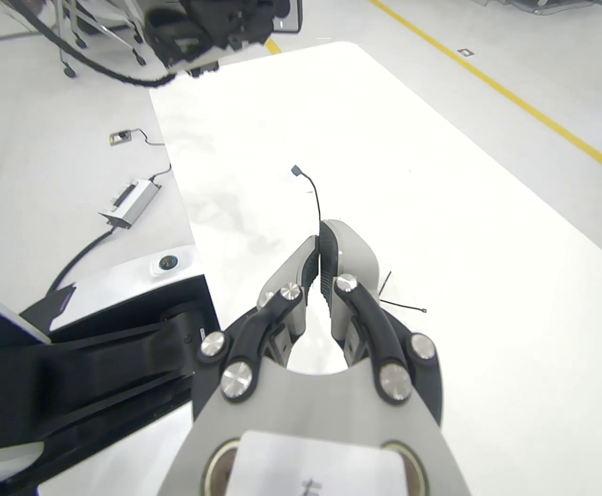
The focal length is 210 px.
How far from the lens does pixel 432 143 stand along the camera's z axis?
446 millimetres

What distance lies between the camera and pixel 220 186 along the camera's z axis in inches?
15.27

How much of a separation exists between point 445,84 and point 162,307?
8.068 ft

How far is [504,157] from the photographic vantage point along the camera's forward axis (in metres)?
1.44

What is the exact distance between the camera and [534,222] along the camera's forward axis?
36.3 centimetres

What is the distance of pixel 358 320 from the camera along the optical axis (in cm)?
7.7

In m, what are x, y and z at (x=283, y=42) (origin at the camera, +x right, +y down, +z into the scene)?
(-0.348, -1.874, 2.064)

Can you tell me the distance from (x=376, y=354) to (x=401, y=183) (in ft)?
1.27

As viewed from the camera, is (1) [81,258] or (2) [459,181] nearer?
(2) [459,181]

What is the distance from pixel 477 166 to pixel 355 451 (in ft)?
1.69

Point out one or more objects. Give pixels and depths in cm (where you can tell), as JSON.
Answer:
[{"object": "zip tie", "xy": [316, 197]}, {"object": "table", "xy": [399, 163], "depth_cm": 42.1}]

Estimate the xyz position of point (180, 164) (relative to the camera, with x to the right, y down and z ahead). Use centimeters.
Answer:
(-26.7, -13.0, 40.4)

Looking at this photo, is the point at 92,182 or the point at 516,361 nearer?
the point at 516,361

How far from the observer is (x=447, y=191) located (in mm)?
392

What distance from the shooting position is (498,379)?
265 millimetres

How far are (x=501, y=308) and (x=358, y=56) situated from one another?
69.3 cm

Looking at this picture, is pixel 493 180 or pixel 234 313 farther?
pixel 493 180

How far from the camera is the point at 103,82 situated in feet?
5.35
